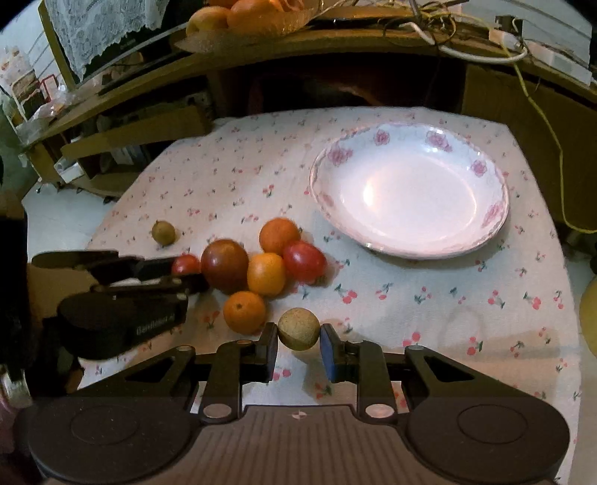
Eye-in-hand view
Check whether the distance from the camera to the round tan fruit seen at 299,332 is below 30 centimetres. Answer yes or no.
Yes.
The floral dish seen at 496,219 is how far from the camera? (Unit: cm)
About 18 centimetres.
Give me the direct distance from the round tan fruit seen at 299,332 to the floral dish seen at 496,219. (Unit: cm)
About 18 centimetres.
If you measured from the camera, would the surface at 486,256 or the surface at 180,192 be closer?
The surface at 486,256.
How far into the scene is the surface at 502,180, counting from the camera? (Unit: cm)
About 20 centimetres.
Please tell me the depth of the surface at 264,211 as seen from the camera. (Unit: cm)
About 28 centimetres.
